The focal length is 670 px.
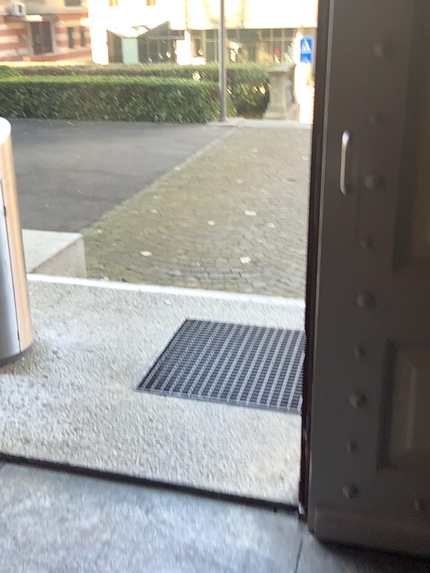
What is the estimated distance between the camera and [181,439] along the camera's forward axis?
2.49m

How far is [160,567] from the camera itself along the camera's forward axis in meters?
1.95

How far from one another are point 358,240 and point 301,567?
3.12 ft

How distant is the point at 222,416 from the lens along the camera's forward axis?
261cm

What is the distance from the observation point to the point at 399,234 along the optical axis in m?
1.62

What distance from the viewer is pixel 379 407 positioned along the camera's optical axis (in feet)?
5.89

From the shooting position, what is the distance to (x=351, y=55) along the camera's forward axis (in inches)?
59.3

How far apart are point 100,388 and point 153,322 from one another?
2.41 ft

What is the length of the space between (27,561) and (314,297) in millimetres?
1116

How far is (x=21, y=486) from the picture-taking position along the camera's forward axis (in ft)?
7.46

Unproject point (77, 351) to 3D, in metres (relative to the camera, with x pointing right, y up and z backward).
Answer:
(-0.65, -0.30, -3.19)

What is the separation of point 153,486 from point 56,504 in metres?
0.32

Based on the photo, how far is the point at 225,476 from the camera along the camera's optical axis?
2.30m

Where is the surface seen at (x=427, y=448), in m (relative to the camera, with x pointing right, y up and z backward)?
(0.56, -0.43, -1.81)

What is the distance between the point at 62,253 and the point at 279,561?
115 inches

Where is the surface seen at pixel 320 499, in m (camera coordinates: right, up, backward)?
(0.30, -0.60, -1.95)

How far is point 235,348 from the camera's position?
3.20m
